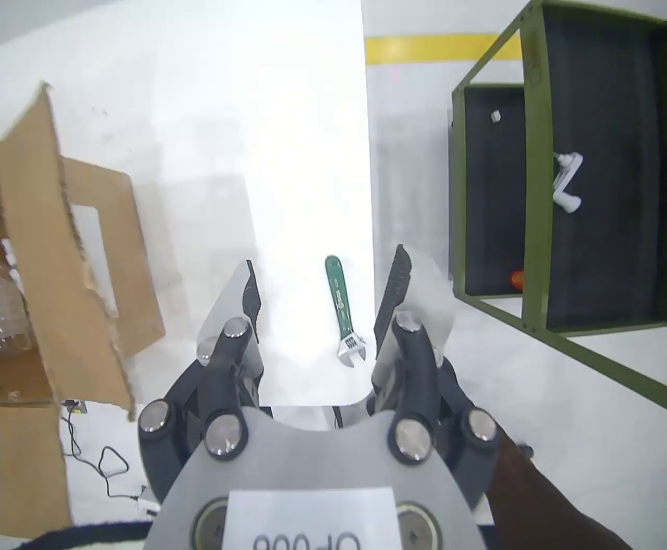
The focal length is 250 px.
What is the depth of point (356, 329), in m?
0.338
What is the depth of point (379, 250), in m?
0.938
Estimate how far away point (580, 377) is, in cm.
95.5
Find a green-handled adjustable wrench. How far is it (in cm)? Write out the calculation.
Pixel: (353, 344)
Opposite edges: (338, 257), (352, 355)
Apparent span = sqrt((352 - 338)^2 + (355 - 257)^2) = 99 px
Real span: about 13.3 cm
Depth = focal length * real span / apparent span = 250 * 13.3 / 99 = 33.6 cm
